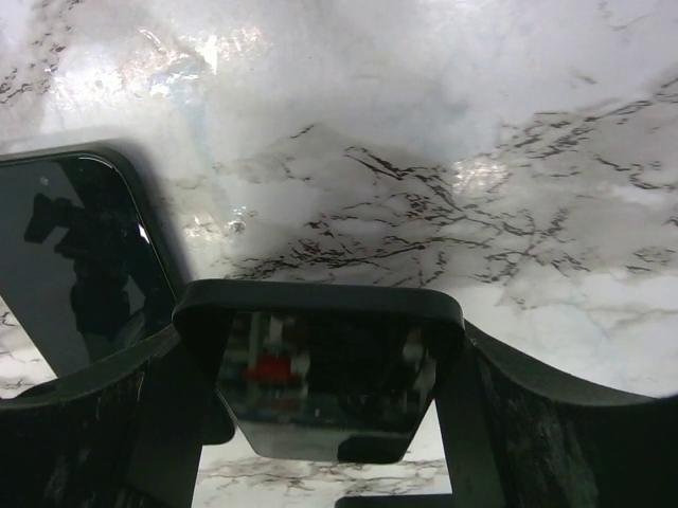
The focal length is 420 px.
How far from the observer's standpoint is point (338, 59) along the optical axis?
122mm

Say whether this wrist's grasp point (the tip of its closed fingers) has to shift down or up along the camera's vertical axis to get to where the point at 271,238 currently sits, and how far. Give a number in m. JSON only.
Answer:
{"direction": "up", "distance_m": 0.026}

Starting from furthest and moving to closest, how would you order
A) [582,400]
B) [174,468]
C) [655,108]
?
[655,108] → [174,468] → [582,400]

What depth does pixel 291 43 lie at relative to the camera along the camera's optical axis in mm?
121

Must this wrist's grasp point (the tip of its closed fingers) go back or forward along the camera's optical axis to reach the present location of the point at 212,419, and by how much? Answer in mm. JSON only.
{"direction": "forward", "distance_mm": 46}

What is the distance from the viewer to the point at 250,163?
0.456 feet

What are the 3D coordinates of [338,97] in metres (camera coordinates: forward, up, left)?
(0.128, 0.049, 0.001)

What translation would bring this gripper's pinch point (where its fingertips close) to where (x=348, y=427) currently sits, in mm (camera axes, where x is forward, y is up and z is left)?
(3, -43, -8)

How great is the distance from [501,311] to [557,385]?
95 millimetres

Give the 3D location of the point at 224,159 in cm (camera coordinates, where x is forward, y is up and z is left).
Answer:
(13.9, 3.2, 3.9)

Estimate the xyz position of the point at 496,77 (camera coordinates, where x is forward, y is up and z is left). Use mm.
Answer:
(123, 53, -46)

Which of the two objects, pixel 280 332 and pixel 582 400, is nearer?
pixel 582 400

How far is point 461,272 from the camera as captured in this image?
157 mm

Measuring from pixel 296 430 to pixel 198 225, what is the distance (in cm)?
8.6

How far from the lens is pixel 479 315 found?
16.6 centimetres

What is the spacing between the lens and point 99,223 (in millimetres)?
143

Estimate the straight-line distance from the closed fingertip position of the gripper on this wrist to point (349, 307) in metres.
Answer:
0.049

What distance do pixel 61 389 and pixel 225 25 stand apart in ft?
0.337

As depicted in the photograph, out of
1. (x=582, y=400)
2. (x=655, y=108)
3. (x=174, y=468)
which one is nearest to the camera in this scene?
(x=582, y=400)

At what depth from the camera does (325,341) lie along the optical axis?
11.1cm

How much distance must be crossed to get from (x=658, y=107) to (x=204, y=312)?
0.145m

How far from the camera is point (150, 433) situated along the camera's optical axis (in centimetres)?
9.0

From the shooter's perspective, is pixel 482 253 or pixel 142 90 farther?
pixel 482 253

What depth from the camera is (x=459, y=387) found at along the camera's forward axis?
0.105 m

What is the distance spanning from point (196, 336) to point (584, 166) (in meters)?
0.131

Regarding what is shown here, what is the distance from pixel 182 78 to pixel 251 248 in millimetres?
61
